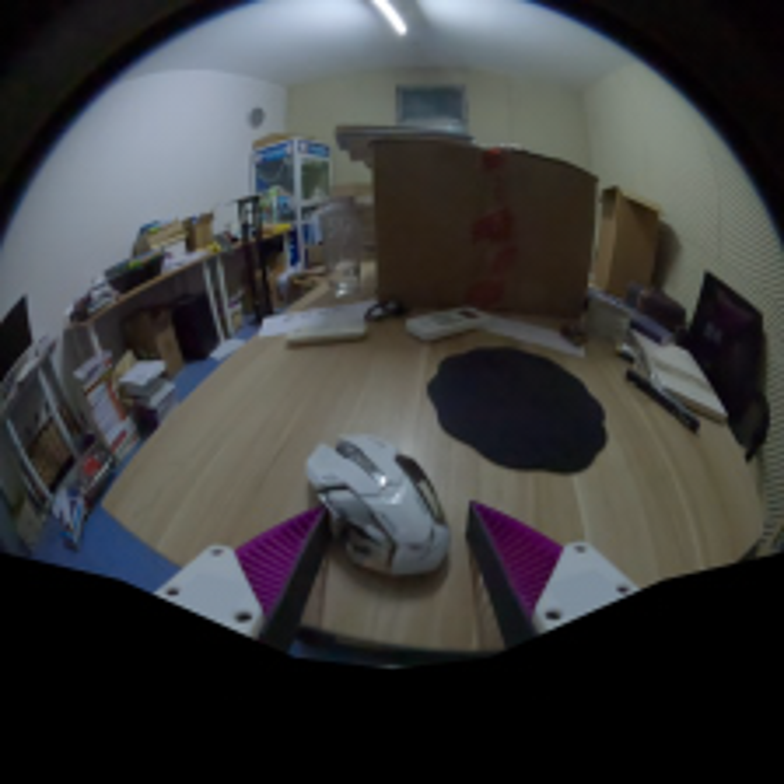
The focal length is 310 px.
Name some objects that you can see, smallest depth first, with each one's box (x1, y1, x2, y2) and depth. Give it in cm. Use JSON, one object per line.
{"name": "white computer mouse", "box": [308, 434, 452, 574], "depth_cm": 15.8}
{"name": "black mouse pad", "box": [427, 350, 606, 472], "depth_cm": 30.0}
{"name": "white calculator", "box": [406, 308, 486, 340], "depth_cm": 44.1}
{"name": "cardboard box", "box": [374, 140, 595, 318], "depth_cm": 44.4}
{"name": "clear plastic bottle", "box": [318, 196, 364, 298], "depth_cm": 54.6}
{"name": "cardboard box", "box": [122, 308, 182, 378], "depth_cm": 152.7}
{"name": "cardboard box", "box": [186, 214, 214, 252], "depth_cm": 185.2}

